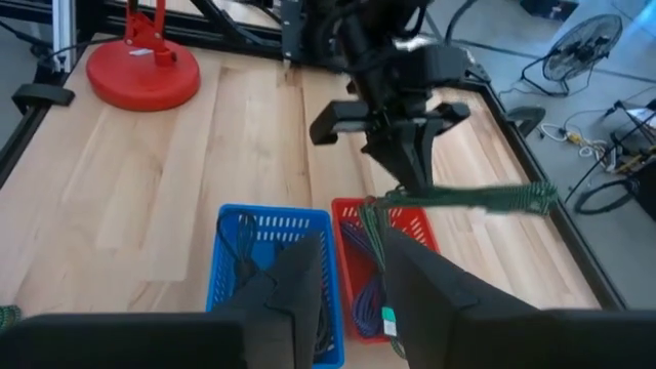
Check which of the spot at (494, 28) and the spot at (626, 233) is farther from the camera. spot at (494, 28)
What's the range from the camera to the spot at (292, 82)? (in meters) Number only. 0.57
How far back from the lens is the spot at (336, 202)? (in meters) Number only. 0.37
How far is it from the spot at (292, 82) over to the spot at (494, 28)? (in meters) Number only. 3.42
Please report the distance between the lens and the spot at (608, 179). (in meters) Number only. 2.10
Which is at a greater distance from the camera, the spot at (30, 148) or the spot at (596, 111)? spot at (596, 111)
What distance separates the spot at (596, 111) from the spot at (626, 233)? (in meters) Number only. 1.28
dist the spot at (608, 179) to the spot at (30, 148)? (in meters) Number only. 2.75
